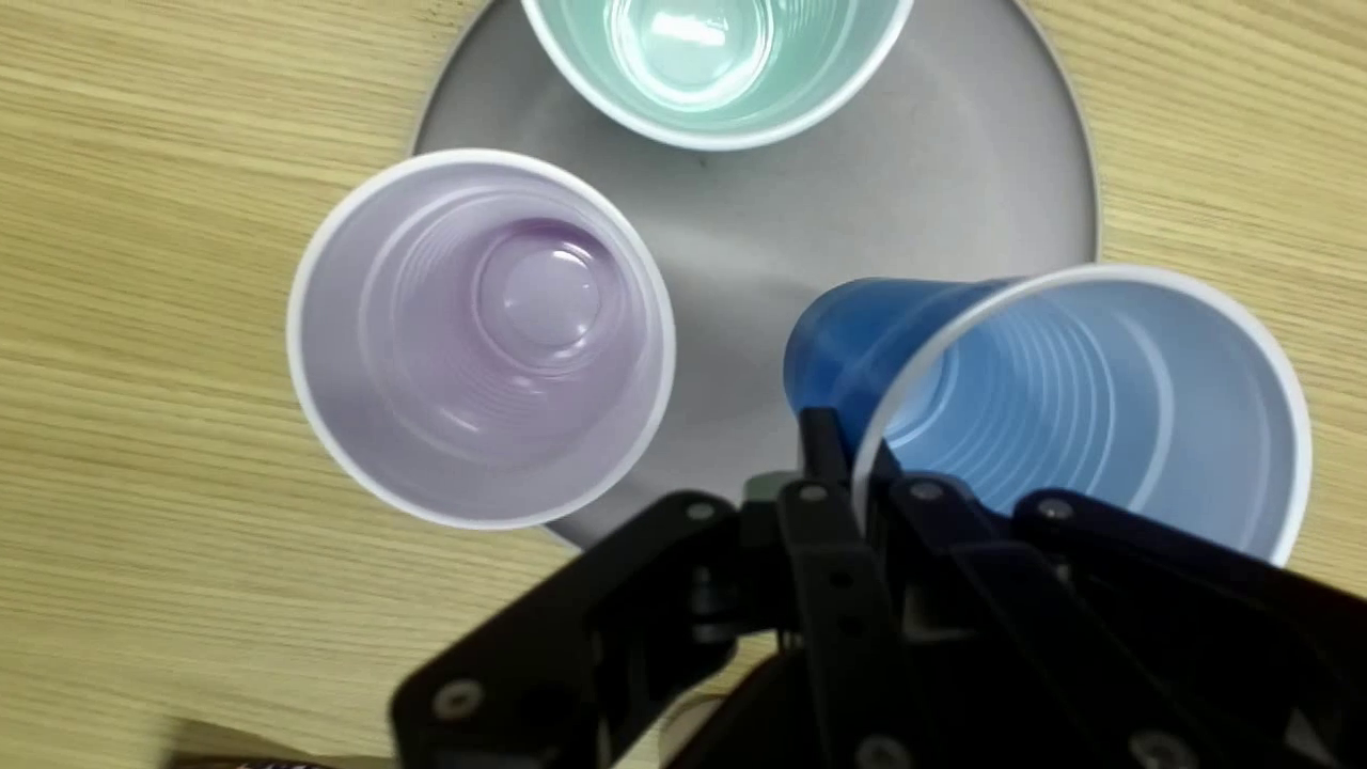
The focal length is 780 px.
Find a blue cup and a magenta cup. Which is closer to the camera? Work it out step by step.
Blue cup: pixel (1110, 395), depth ~ 18.9 cm
Magenta cup: pixel (480, 331), depth ~ 30.1 cm
Comparison: 18.9 < 30.1
Closer: blue cup
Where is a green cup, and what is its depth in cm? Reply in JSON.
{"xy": [705, 76], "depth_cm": 29.2}
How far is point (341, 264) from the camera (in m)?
0.196
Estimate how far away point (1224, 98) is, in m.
0.310
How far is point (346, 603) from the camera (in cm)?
33.1
